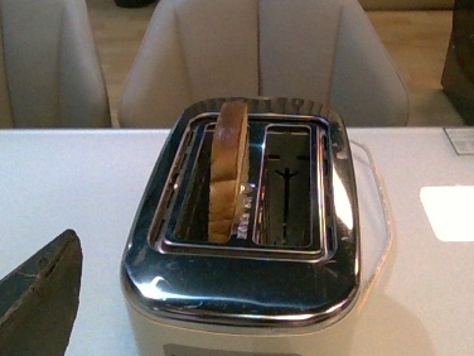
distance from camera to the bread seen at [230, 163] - 34.7 cm
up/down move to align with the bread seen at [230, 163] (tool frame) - down 11.9 cm
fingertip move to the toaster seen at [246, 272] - left 0.8 cm / down 14.8 cm / forward 14.3 cm
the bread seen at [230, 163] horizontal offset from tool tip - left 2.0 cm
